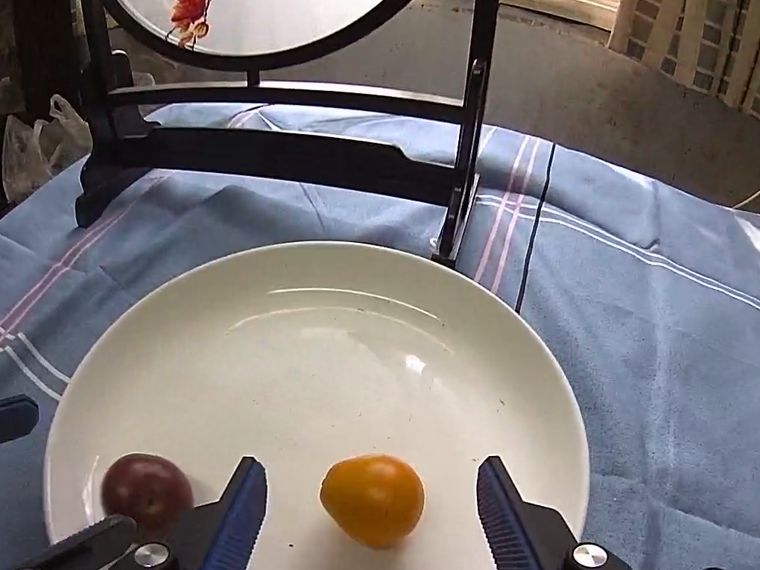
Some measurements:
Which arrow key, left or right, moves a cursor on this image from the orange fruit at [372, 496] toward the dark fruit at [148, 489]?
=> Left
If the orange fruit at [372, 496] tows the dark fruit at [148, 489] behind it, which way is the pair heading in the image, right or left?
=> Right
